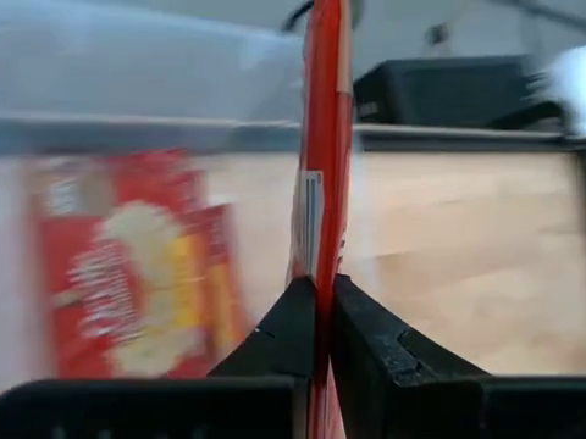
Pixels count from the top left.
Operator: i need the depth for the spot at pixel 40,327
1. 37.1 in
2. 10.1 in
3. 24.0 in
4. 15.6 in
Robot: 2.
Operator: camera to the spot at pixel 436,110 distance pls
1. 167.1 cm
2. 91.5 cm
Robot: 2.
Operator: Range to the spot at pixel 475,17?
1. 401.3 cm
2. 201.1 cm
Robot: 2.
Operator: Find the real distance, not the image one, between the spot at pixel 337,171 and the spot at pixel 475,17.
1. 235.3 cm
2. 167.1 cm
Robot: 1.
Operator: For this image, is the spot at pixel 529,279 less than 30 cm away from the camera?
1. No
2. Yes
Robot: 1.
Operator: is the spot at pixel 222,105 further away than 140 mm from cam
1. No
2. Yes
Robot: 2.
